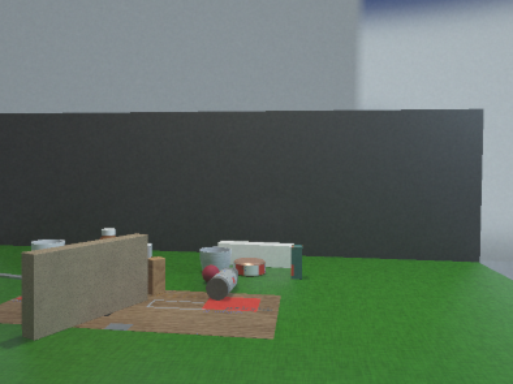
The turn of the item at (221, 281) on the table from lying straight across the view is 80 deg.
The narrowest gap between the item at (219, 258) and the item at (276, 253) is 56 millimeters.
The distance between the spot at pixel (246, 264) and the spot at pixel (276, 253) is 143 millimeters.
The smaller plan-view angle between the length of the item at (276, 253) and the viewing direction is 80 deg.
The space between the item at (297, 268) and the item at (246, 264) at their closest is 68 millimeters.
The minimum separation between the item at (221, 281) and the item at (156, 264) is 101 millimeters.
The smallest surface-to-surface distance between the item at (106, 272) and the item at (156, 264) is 32 millimeters.
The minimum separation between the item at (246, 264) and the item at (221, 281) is 69 millimeters.
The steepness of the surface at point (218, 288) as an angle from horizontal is 89 deg.
